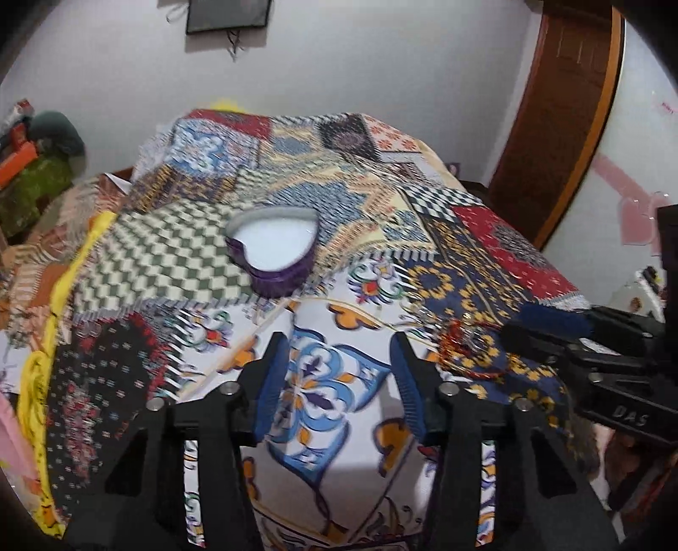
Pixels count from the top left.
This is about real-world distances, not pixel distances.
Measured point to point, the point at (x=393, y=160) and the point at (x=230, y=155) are 40.0 centimetres apart.
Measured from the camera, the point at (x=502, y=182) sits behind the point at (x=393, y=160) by 110.1 centimetres.
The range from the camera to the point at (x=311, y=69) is 103.6 centimetres.
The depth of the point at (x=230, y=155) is 46.0 centimetres.
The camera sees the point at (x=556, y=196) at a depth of 122.4 centimetres.
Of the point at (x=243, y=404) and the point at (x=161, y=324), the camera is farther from the point at (x=161, y=324).
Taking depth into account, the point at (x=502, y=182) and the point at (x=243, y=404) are 227.1 centimetres apart.
